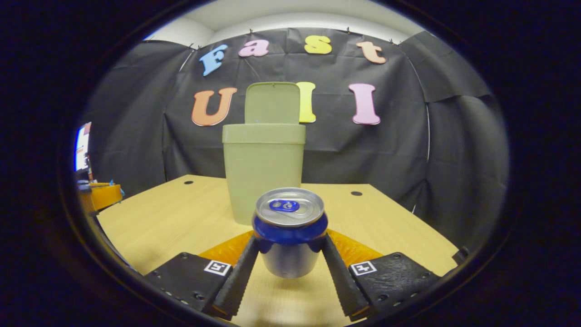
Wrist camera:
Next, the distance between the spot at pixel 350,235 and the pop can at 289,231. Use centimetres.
32.0
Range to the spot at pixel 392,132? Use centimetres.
68.3
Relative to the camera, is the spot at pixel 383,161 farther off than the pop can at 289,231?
Yes.
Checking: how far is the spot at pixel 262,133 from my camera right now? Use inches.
11.9
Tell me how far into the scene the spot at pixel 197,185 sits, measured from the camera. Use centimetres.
65.2
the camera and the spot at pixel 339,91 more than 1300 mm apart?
No.
